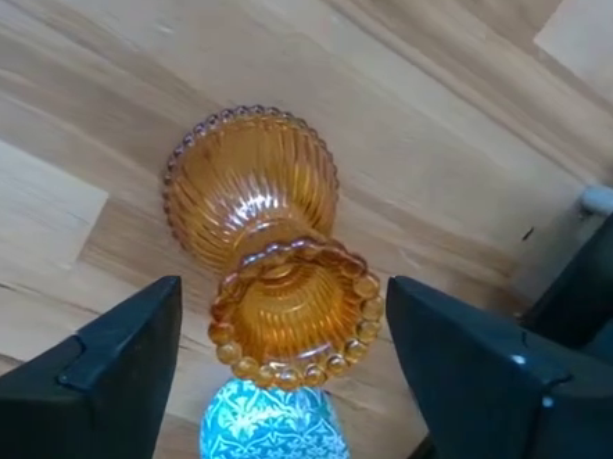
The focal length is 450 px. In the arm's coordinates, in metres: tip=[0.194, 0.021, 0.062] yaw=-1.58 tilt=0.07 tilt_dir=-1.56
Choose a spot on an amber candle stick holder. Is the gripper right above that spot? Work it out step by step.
Amber candle stick holder: pixel (251, 185)
Going straight down, the gripper lands at: (291, 292)
Error right in the image: about -0.006 m
Error up in the image: about 0.013 m
Image right, in the arm's axes = (cos(yaw), sin(yaw)) = (cos(-1.58), sin(-1.58)) = (-0.009, -1.000)
Image up, in the arm's axes = (-sin(yaw), cos(yaw)) = (1.000, -0.009)
Move = error right * image right + error up * image up = -0.006 * (-0.009, -1.000) + 0.013 * (1.000, -0.009) = (0.013, 0.006) m
Target = tip + move = (0.194, 0.021) + (0.013, 0.006) = (0.207, 0.027) m
Length of the move = sqrt(0.013^2 + 0.006^2) = 0.014 m
Lined up (within 0.02 m)? 0.014 < 0.02, so yes
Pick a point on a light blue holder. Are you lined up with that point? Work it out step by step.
Light blue holder: pixel (266, 427)
Going straight down, the gripper lands at: (291, 292)
Error right in the image: about -0.001 m
Error up in the image: about -0.084 m
Image right, in the arm's axes = (cos(yaw), sin(yaw)) = (cos(-1.58), sin(-1.58)) = (-0.009, -1.000)
Image up, in the arm's axes = (-sin(yaw), cos(yaw)) = (1.000, -0.009)
Move = error right * image right + error up * image up = -0.001 * (-0.009, -1.000) + (-0.084) * (1.000, -0.009) = (-0.084, 0.002) m
Target = tip + move = (0.194, 0.021) + (-0.084, 0.002) = (0.110, 0.023) m
Length of the move = sqrt((-0.084)^2 + 0.002^2) = 0.084 m
Lined up (within 0.02 m)? 0.084 >= 0.02, so no
